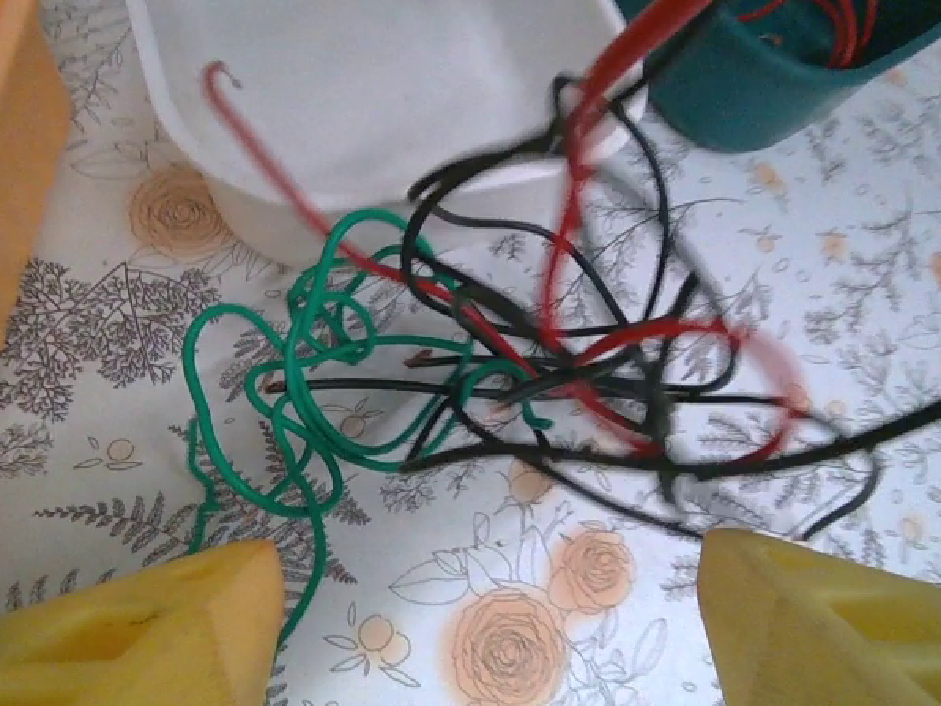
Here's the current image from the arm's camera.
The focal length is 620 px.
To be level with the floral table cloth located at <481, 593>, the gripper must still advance 77 mm.
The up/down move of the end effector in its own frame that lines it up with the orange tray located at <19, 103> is 57 mm up.
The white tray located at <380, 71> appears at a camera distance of 271 mm.
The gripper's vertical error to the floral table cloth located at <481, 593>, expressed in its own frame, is 92 mm down.
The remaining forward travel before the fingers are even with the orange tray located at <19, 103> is 120 mm.
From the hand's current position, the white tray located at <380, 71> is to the left.
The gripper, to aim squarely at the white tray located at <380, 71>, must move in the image up.
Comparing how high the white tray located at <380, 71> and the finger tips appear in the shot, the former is higher.
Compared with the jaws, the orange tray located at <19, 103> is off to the left.
